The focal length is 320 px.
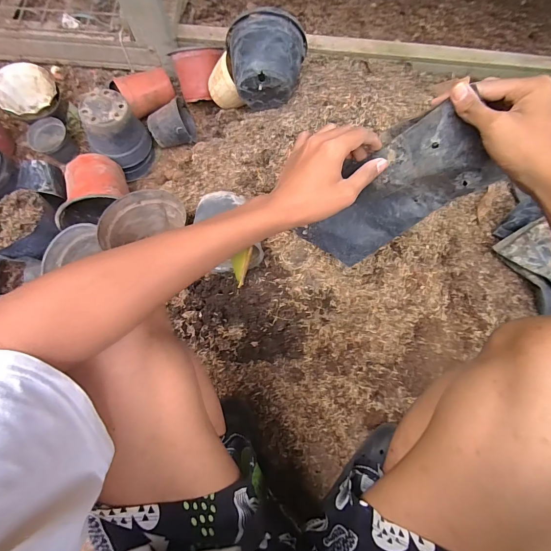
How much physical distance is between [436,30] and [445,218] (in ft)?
1.840

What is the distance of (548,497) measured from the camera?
0.247 meters

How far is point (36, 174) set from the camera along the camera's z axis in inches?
23.58

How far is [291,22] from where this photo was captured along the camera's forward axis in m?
0.526

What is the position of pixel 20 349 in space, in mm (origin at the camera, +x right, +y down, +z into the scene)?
(-161, 46, 200)

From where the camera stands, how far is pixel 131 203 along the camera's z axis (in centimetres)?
56.5

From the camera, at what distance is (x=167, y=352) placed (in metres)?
0.302

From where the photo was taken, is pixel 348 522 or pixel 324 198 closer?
pixel 324 198

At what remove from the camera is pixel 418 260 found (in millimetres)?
546

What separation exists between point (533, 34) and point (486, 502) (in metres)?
1.084

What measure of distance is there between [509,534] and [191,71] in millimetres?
810

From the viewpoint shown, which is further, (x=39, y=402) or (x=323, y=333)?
(x=323, y=333)

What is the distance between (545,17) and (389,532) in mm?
1200

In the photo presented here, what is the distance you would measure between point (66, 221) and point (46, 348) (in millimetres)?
493

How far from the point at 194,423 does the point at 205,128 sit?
0.643 meters

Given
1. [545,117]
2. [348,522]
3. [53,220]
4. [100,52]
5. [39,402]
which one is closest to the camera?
[39,402]

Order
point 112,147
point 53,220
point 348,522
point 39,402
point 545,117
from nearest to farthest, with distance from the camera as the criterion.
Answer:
point 39,402 → point 545,117 → point 348,522 → point 53,220 → point 112,147

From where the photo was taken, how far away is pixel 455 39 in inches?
32.07

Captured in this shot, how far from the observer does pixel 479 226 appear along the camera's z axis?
657 millimetres

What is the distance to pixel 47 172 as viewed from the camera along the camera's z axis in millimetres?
613

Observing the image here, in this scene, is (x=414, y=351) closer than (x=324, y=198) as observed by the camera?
No

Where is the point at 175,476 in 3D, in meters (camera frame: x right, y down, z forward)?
(-0.089, 0.179, 0.287)

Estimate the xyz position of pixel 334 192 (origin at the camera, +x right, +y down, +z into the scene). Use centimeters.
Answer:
(5.7, -8.0, 31.0)
